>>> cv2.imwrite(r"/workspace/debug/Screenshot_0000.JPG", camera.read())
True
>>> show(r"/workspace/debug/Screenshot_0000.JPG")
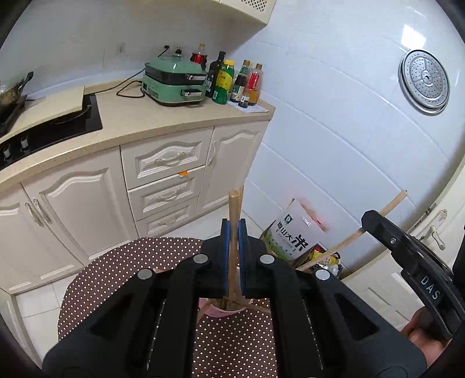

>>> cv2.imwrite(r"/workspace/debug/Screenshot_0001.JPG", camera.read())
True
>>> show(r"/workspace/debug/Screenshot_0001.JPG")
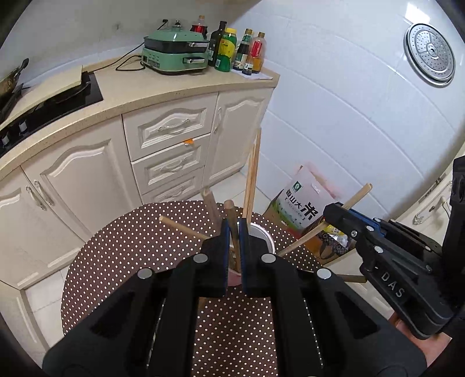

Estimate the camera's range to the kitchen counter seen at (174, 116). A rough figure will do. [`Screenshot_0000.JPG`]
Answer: 25 in
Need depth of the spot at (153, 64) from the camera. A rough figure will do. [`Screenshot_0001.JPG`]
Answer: 23 in
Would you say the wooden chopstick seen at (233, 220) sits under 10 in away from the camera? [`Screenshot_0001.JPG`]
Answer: yes
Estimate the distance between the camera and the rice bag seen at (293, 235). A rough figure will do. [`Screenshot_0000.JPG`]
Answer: 36 in
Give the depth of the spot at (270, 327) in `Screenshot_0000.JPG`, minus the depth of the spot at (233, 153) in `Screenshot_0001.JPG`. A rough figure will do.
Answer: -35 in
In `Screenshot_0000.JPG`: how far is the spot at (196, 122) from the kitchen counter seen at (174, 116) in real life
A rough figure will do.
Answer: 4 in
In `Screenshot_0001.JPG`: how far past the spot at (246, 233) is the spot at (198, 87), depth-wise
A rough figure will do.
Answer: 19 in
